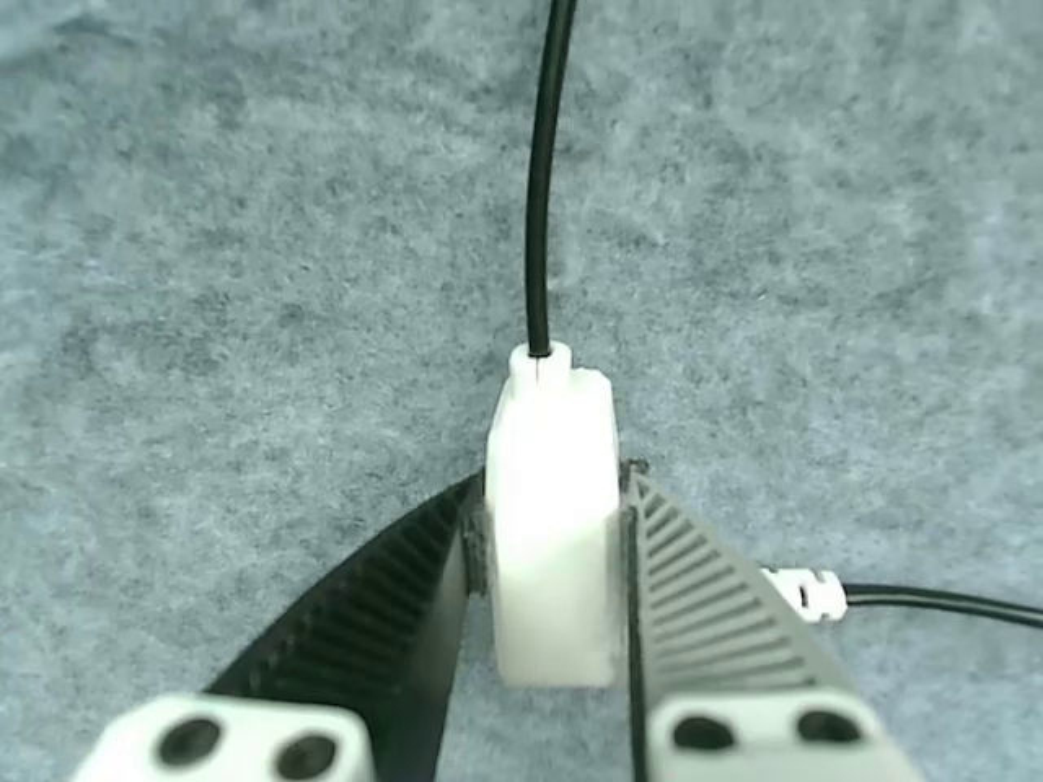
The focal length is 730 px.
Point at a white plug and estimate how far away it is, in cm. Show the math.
Position in the image: (551, 456)
Endpoints: (490, 517), (617, 513)
Size in pixels = sqrt((617 - 490)^2 + (517 - 513)^2) = 127 px
Physical size: about 2.0 cm
Depth = focal length * physical size / size in pixels = 730 * 2.0 / 127 = 11.5 cm
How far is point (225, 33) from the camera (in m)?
0.108
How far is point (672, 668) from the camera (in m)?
0.084
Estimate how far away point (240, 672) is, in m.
0.084
